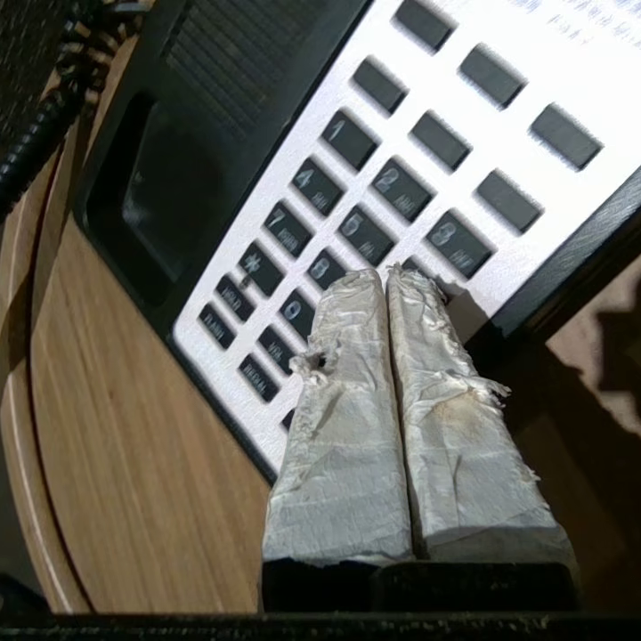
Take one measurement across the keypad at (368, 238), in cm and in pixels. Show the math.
True span: about 1.5 cm
Edge pixels: (346, 217), (385, 255)
Span in pixels = sqrt((385 - 346)^2 + (255 - 217)^2) = 54 px
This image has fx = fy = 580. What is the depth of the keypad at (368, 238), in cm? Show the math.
Distance from the camera = focal length * true span / span in pixels = 580 * 1.5 / 54 = 16.1 cm
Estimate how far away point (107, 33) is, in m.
0.233
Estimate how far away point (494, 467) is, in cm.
7.5
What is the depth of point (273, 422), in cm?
17.3
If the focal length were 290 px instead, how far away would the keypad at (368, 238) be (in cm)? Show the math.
Distance from the camera = focal length * true span / span in pixels = 290 * 1.5 / 54 = 8.1 cm
